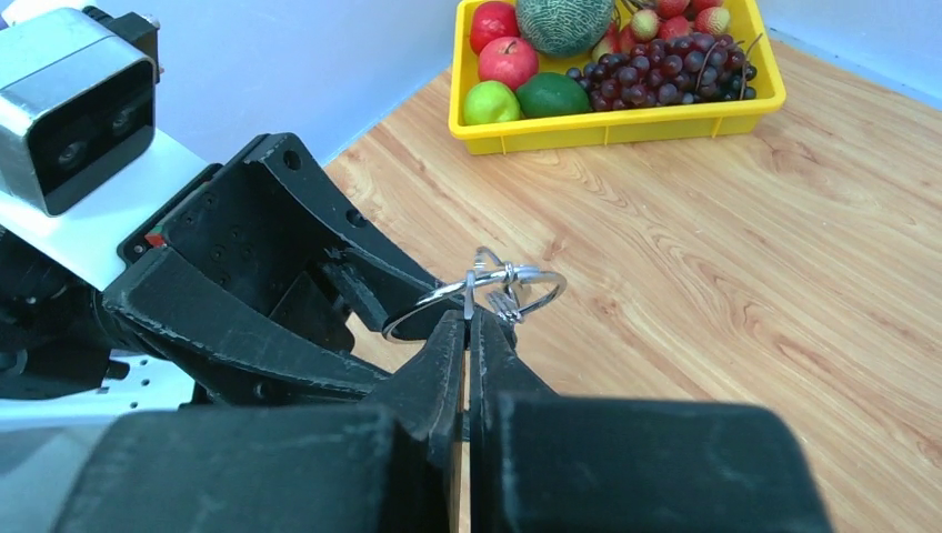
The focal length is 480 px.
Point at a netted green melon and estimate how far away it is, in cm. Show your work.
Position in the image: (563, 24)
Opposite edges: (520, 28), (605, 28)
Span in pixels = 605 − 520 = 85 px
Real span ≈ 10.4 cm
Depth = focal length × real span ÷ span in pixels = 480 × 10.4 ÷ 85 = 58.7 cm
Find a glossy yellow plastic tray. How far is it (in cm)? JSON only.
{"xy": [728, 117], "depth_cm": 53.2}
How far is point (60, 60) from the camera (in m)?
0.117
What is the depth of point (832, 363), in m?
0.443
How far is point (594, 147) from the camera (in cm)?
59.6
